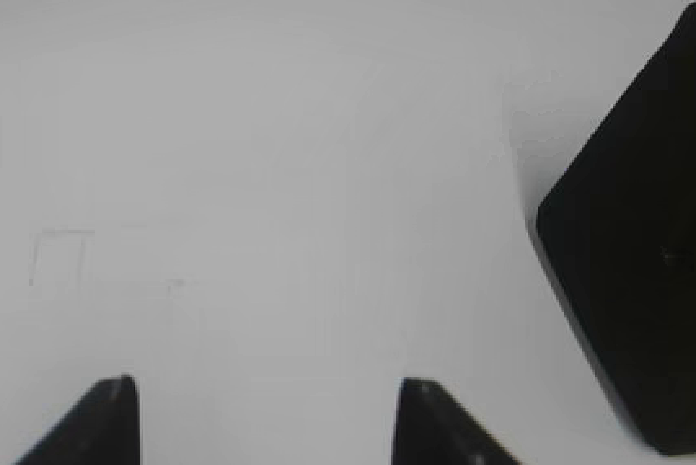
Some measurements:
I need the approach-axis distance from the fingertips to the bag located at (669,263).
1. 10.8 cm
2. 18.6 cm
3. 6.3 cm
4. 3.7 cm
2.
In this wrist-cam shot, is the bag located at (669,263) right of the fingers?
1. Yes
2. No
1.
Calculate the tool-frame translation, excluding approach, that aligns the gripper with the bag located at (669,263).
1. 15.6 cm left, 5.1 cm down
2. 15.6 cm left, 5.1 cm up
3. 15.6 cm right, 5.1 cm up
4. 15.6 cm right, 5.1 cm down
4.
